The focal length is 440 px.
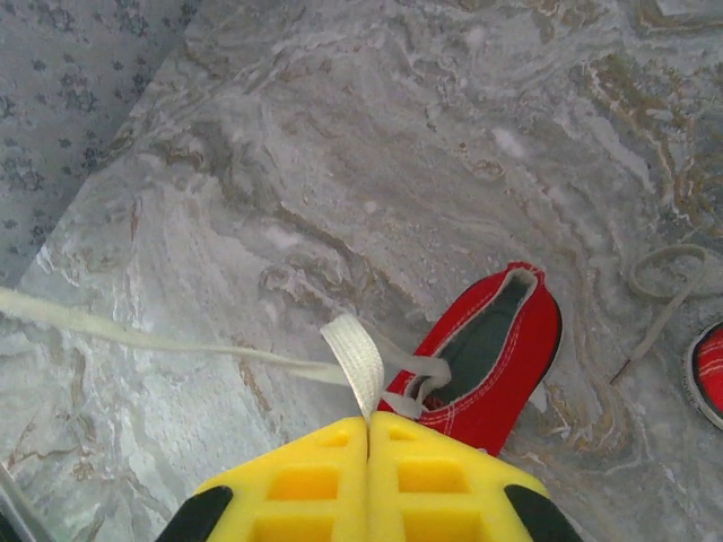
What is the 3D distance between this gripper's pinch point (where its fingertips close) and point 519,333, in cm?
15.4

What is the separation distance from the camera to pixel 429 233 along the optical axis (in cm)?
32.7

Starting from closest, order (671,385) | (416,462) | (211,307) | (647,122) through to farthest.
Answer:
(416,462) < (671,385) < (647,122) < (211,307)

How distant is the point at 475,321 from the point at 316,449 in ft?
0.566

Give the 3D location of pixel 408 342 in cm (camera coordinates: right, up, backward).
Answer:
(3.1, -4.9, -30.6)

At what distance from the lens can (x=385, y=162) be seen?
1.188 ft

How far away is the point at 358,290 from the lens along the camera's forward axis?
33.3 centimetres

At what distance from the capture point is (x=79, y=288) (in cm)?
45.3

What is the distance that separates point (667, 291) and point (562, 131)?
5.15 inches

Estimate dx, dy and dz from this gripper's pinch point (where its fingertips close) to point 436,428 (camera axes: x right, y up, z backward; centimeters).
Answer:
(3.6, -4.4, -13.0)

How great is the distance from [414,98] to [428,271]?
156 mm

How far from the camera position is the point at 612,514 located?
234 millimetres

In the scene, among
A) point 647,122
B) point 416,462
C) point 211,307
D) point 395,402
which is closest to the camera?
point 416,462

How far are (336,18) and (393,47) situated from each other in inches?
3.38

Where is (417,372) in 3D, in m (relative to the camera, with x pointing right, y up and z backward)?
(0.029, -0.053, -0.232)

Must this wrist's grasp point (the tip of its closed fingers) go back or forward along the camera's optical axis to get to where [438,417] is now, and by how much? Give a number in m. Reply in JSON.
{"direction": "forward", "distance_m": 0.133}

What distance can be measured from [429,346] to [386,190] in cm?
14.9

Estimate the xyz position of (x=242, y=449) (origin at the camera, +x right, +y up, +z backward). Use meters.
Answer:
(-0.090, -0.133, -0.326)

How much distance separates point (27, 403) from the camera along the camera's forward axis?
42.7cm

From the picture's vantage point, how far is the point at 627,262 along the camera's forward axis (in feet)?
0.888

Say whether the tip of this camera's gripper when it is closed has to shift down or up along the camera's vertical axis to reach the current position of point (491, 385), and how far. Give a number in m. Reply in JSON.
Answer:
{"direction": "down", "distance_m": 0.023}

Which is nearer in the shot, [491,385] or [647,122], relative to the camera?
[491,385]

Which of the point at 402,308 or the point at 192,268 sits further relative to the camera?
the point at 192,268

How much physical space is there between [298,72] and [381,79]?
0.094m

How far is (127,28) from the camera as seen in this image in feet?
1.767

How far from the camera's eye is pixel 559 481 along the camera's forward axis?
0.811ft
